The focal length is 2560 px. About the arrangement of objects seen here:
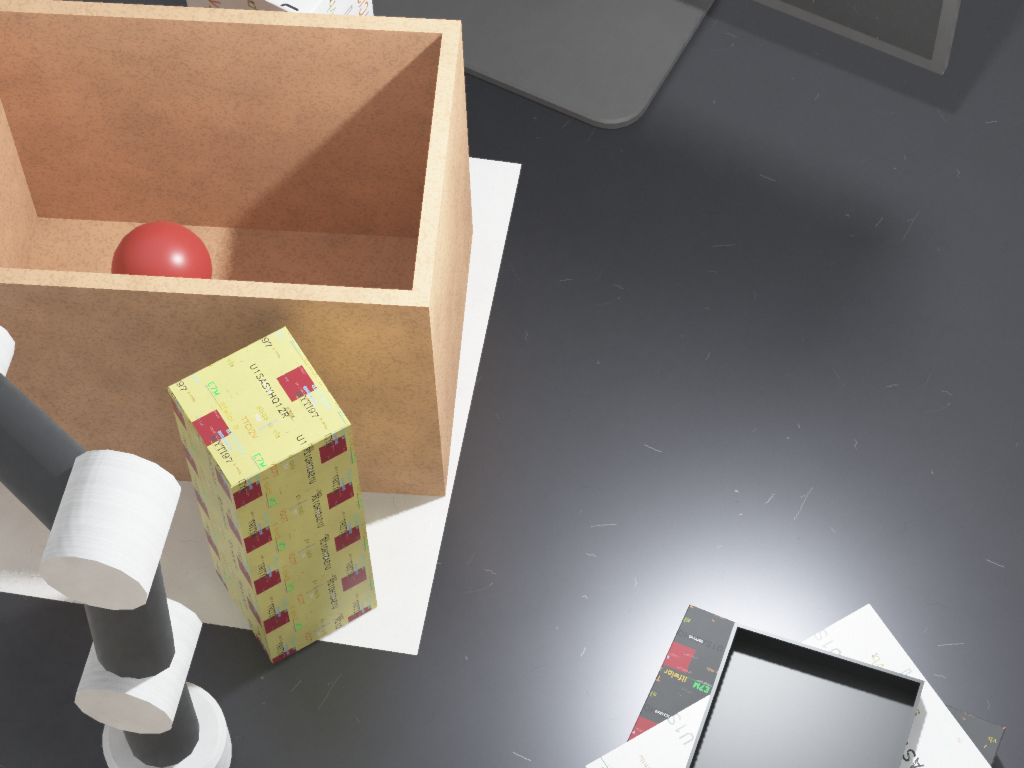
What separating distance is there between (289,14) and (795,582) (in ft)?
1.502

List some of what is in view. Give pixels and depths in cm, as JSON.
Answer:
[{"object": "box", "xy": [277, 492], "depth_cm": 137.6}]

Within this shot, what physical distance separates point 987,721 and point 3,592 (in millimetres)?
595

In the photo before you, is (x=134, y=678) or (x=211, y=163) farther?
(x=211, y=163)

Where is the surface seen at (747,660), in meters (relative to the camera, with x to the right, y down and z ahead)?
(0.135, 0.159, 1.469)

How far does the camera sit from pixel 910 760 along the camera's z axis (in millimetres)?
1439

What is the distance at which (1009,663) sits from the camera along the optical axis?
1.528 metres

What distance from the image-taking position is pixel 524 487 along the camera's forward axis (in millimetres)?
1596

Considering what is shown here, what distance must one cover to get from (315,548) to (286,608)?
5.7 centimetres

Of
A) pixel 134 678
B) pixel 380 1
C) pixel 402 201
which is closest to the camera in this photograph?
pixel 134 678

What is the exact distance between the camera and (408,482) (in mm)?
1581

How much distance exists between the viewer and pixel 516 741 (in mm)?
1509

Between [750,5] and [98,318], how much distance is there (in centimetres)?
57.5

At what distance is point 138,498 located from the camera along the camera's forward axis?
1.238m

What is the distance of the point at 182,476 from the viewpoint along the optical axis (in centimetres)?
159.7

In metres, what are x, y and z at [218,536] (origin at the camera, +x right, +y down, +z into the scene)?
(-0.170, 0.088, 1.481)

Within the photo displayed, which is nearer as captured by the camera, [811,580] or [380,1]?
[811,580]

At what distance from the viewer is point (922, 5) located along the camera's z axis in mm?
1597
